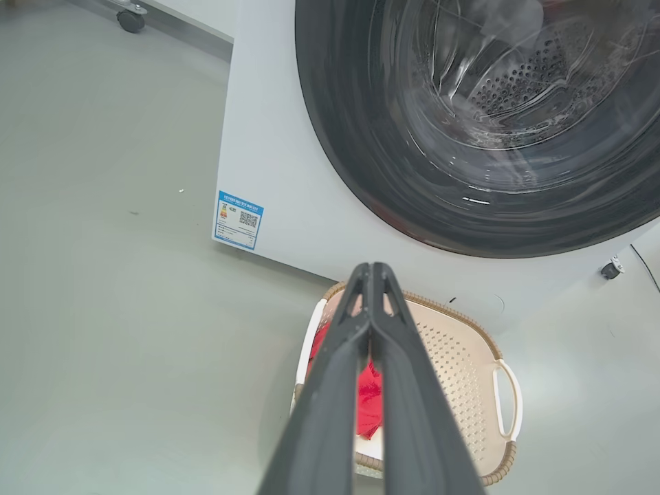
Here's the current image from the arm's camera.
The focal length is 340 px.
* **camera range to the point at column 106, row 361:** 0.46 m.
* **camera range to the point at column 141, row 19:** 1.01 m.
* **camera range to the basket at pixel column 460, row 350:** 0.52 m.
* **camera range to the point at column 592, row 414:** 0.69 m.
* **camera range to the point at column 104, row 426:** 0.41 m.
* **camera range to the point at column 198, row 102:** 0.89 m.
